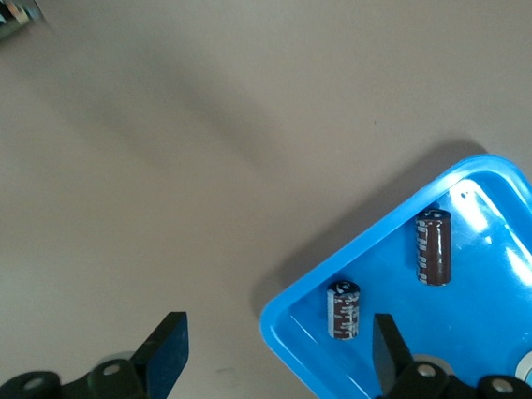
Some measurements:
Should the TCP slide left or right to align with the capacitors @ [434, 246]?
Right
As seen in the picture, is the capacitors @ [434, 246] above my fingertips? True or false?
True
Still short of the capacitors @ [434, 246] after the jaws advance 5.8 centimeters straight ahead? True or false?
True
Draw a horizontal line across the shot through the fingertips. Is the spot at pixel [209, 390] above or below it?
Below
